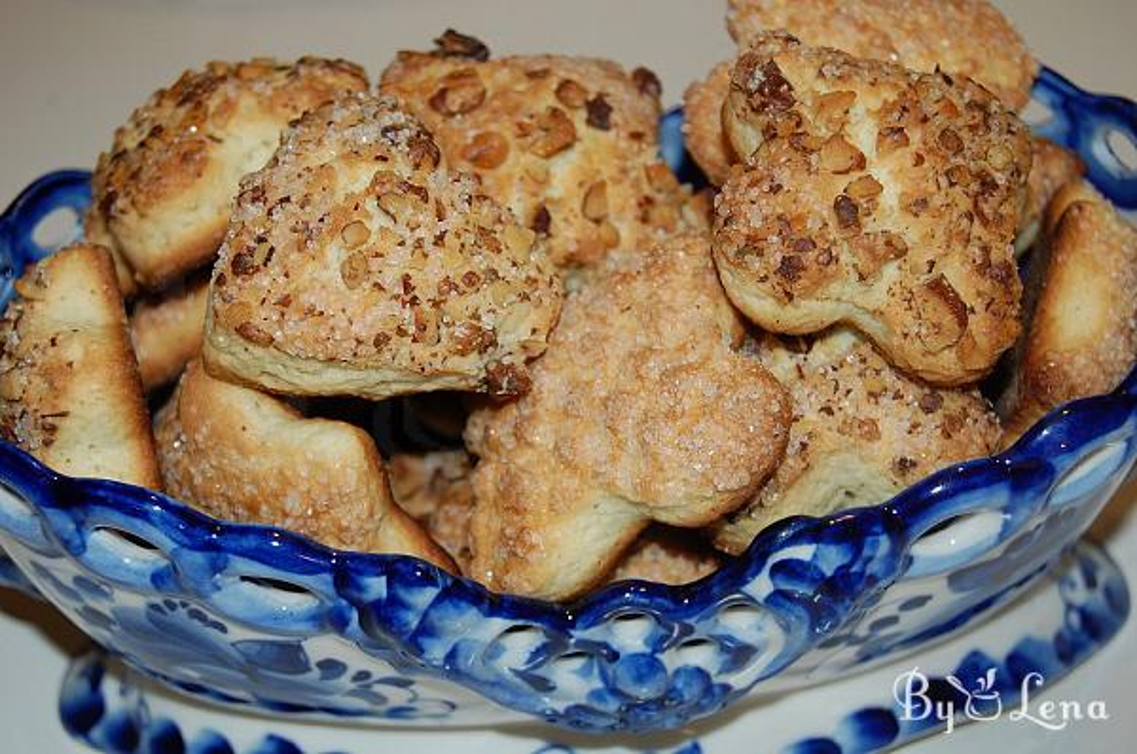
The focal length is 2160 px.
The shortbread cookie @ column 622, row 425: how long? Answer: Looks like 0.063 meters.
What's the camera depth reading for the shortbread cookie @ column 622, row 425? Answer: It's roughly 0.361 meters from the lens.
